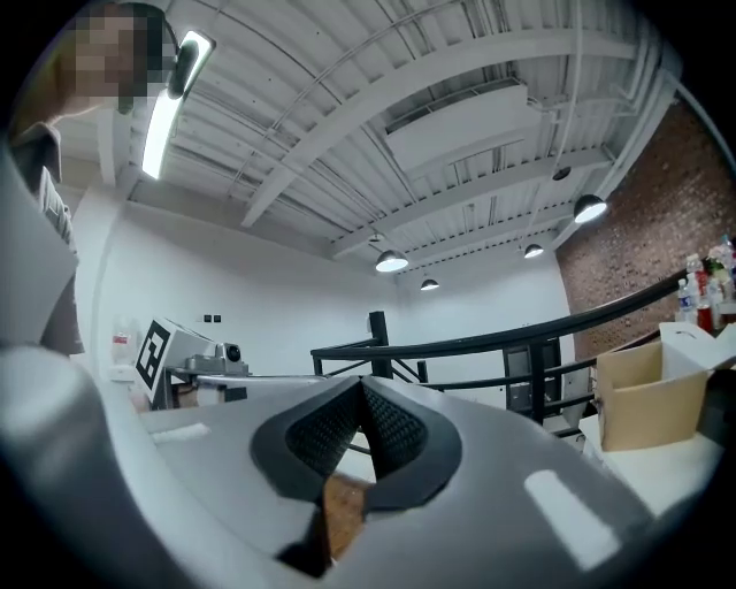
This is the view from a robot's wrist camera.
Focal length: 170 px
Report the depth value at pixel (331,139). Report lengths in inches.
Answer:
It's roughly 49.6 in from the lens.
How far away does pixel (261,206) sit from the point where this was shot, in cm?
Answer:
Roughly 191.4 cm.
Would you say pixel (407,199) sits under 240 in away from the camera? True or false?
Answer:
True.
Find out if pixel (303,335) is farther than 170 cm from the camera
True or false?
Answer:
True.
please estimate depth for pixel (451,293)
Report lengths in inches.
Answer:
The depth is 210.5 in.
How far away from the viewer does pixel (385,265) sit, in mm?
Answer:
It's about 2660 mm away.
